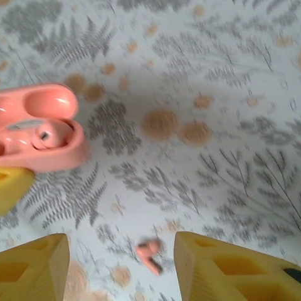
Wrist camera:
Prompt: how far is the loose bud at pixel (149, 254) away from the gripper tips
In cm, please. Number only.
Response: 15.6

